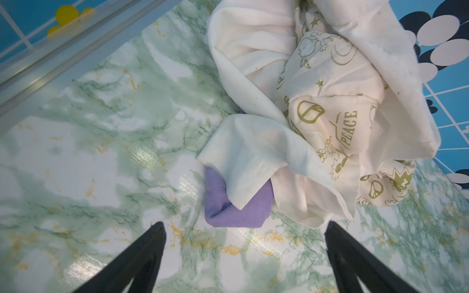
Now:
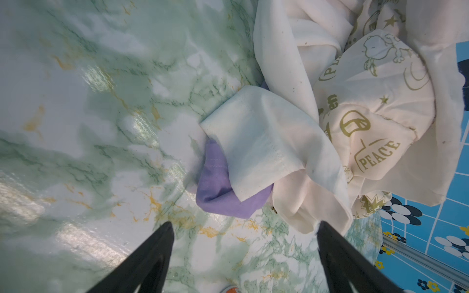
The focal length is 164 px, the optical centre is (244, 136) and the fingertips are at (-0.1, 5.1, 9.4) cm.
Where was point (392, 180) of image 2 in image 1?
[393, 146]
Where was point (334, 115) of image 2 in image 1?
[291, 111]
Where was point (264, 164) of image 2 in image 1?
[248, 172]
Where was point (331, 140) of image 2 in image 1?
[299, 131]
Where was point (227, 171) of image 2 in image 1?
[225, 188]
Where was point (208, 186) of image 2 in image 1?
[211, 204]
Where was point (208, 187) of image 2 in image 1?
[212, 205]
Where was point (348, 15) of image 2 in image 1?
[290, 30]
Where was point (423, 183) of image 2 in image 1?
[412, 137]
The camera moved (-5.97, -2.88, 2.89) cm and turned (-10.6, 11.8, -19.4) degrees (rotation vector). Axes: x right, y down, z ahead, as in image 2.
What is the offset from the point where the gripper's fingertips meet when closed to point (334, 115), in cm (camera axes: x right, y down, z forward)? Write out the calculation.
Match in image 1: (291, 111)
Lens distortion: small
Without the rotation = (291, 111) rotated by (10.6, -11.8, 19.4) degrees = (268, 93)
Disparity in x = 268 − 334 = -66 px
Pixels from centre = 268 − 244 = 24 px
Depth = (focal length × move right − pixels from centre × move ahead) ÷ disparity = (164 × (-5.97) − 24 × 2.89) ÷ (-66) = (-979.08 − 69.36) ÷ (-66) = -1048.44 ÷ (-66) = 15.9 cm
Right of the camera ≈ 8.7 cm
Down from the camera ≈ -1.8 cm
Offset = (right, down, depth) − fingertips = (8.7, -1.8, 15.9) − (-0.1, 5.1, 9.4) = (8.8, -6.9, 6.5) cm
Would closing now pinch that exact spot? no
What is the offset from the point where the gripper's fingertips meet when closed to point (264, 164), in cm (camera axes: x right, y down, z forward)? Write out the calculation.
Match in image 1: (248, 172)
Lens distortion: small
Without the rotation = (248, 172) rotated by (10.6, -11.8, 19.4) degrees = (208, 136)
Disparity in x = 208 − 264 = -56 px
Pixels from centre = 208 − 244 = -36 px
Depth = (focal length × move right − pixels from centre × move ahead) ÷ disparity = (164 × (-5.97) − (-36) × 2.89) ÷ (-56) = (-979.08 − (-104.04)) ÷ (-56) = -875.04 ÷ (-56) = 15.6 cm
Right of the camera = (x − centre x) × depth ÷ focal length = (264 − 244) × 15.6 ÷ 164 = 1.9 cm
Down from the camera = (y − centre y) × depth ÷ focal length = (164 − 136) × 15.6 ÷ 164 = 2.7 cm
Offset = (right, down, depth) − fingertips = (1.9, 2.7, 15.6) − (-0.1, 5.1, 9.4) = (2.0, -2.4, 6.2) cm
Would closing now pinch that exact spot? no
